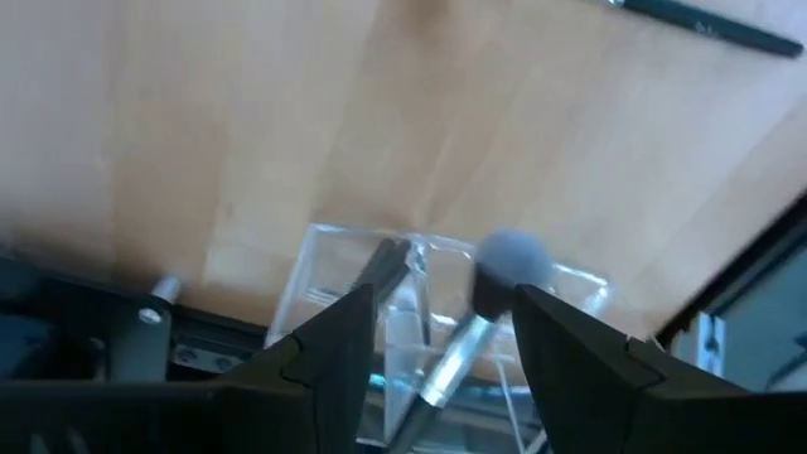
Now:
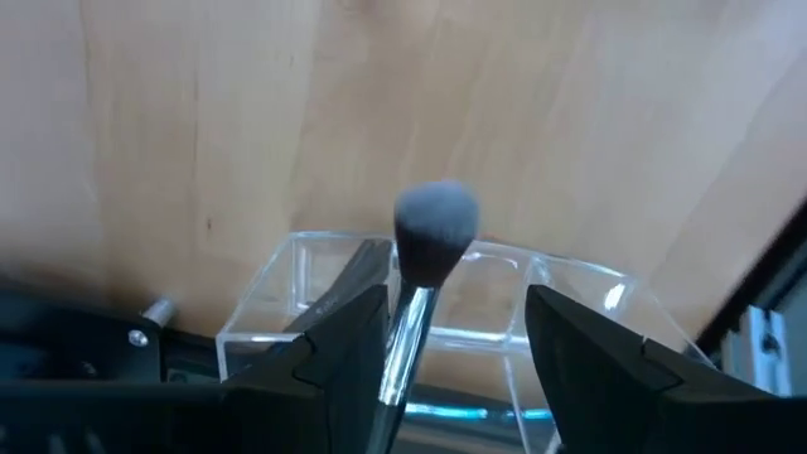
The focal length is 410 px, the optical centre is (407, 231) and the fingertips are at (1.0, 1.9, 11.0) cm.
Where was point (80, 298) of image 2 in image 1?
[82, 270]
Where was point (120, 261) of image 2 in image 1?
[126, 238]
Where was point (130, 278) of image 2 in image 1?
[136, 254]
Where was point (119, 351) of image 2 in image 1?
[127, 328]
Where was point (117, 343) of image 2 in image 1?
[127, 320]
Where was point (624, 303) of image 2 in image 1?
[603, 305]
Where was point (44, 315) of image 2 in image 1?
[45, 286]
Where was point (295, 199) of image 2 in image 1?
[318, 194]
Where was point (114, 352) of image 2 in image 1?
[122, 329]
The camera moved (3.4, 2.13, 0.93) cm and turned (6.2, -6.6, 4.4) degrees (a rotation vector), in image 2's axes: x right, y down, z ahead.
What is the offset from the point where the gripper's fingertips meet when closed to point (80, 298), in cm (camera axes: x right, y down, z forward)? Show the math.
Same point in image 1: (82, 270)
Lens distortion: small
Corrected for the turn = (82, 270) rotated by (-6.2, 6.6, -4.4) degrees = (153, 332)
Parallax in x = 153 - 80 = 73 px
Pixels from centre = 153 - 407 = -254 px
Depth = (focal length · move right - pixels from centre · move ahead) / parallax = (410 · 3.4 - (-254) · 0.93) / 73 = (1394 - (-236.22)) / 73 = 1630.22 / 73 = 22.3 cm
Right of the camera ≈ -18.1 cm
Down from the camera ≈ 3.7 cm
From the fingertips = (right, down, depth) - fingertips = (-18.1, 3.7, 22.3) - (1.0, 1.9, 11.0) = (-19.1, 1.8, 11.3) cm
Would closing now pinch that exact spot? no
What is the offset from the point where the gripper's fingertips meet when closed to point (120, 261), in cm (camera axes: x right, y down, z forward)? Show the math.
Same point in image 1: (126, 238)
Lens distortion: small
Corrected for the turn = (126, 238) rotated by (-6.2, 6.6, -4.4) degrees = (191, 299)
Parallax in x = 191 - 120 = 71 px
Pixels from centre = 191 - 407 = -216 px
Depth = (focal length · move right - pixels from centre · move ahead) / parallax = (410 · 3.4 - (-216) · 0.93) / 71 = (1394 - (-200.88)) / 71 = 1594.88 / 71 = 22.5 cm
Right of the camera ≈ -16.0 cm
Down from the camera ≈ 1.7 cm
From the fingertips = (right, down, depth) - fingertips = (-16.0, 1.7, 22.5) - (1.0, 1.9, 11.0) = (-17.0, -0.2, 11.5) cm
Would closing now pinch that exact spot? no
